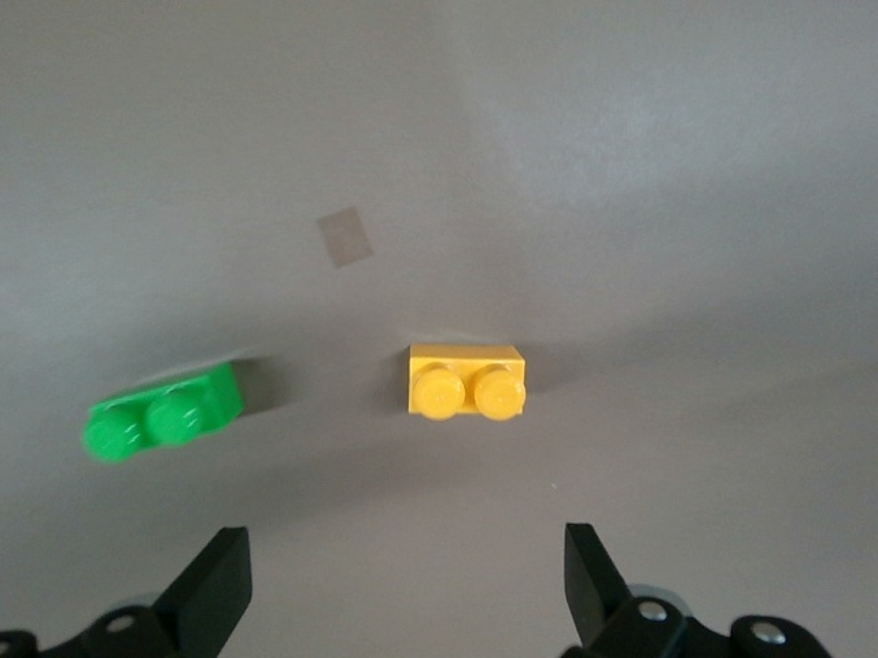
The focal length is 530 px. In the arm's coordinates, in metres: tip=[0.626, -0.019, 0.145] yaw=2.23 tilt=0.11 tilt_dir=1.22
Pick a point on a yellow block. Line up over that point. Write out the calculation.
Yellow block: at (456, 380)
Spot straight below the gripper: (410, 411)
Error right in the picture ≈ 0.024 m
Error up in the picture ≈ 0.019 m
Picture right, in the arm's axes = (cos(yaw), sin(yaw)) = (cos(2.23), sin(2.23)) = (-0.612, 0.790)
Picture up, in the arm's axes = (-sin(yaw), cos(yaw)) = (-0.790, -0.612)
Move = error right × picture right + error up × picture up = 0.024 × (-0.612, 0.790) + 0.019 × (-0.790, -0.612) = (-0.030, 0.007) m
New position = tip + move = (0.626, -0.019) + (-0.030, 0.007) = (0.596, -0.012) m
Distance to move = √((-0.030)² + 0.007²) = 0.031 m
Lined up to begin with (within 0.02 m)? 0.031 ≥ 0.02, so no
